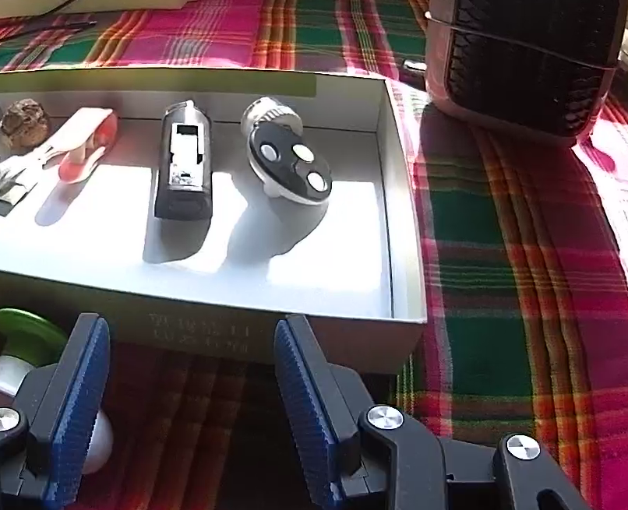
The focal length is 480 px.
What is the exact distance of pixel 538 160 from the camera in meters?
0.27

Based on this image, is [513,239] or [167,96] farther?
[167,96]

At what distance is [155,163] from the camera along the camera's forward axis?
0.23m

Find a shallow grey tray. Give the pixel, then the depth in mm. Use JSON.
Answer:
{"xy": [261, 337], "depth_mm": 155}

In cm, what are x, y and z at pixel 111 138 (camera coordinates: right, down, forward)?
(-10.8, -6.3, 23.7)

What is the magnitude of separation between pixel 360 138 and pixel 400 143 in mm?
58

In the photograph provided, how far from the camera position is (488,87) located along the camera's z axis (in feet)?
0.82

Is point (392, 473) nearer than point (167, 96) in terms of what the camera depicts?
Yes

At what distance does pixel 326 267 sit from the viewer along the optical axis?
0.658 ft

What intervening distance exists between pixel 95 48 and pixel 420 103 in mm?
248

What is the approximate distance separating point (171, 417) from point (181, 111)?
150mm

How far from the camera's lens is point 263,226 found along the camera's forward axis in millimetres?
212

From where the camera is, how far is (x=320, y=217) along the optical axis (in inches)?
8.61

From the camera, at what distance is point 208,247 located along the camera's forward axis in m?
0.20

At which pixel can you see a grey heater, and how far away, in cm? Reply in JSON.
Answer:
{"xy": [527, 19], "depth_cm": 21.6}

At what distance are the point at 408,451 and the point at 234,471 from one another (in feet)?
0.28

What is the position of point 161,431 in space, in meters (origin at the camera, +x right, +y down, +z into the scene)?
(-0.049, 0.061, 0.150)

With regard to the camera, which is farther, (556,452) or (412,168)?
(412,168)

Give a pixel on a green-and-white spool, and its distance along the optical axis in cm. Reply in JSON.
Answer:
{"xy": [24, 331], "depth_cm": 13.7}

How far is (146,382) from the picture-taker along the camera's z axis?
0.16 metres

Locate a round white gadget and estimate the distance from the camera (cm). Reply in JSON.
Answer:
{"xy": [289, 160], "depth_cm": 21.2}
